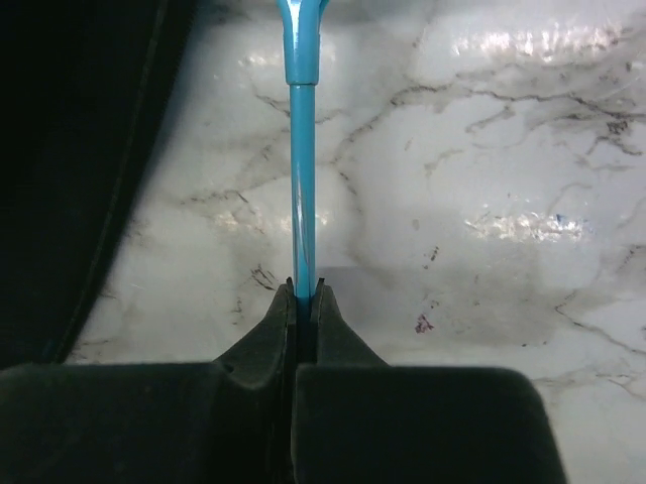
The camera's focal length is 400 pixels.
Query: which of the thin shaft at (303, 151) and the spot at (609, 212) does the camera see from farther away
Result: The spot at (609, 212)
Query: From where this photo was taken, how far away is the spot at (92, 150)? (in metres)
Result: Approximately 0.159 metres
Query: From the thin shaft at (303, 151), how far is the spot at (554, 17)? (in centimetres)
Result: Approximately 8.7 centimetres
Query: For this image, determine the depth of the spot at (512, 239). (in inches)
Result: Approximately 5.6 inches
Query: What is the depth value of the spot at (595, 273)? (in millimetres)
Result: Approximately 141 millimetres
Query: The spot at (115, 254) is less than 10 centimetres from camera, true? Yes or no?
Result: No
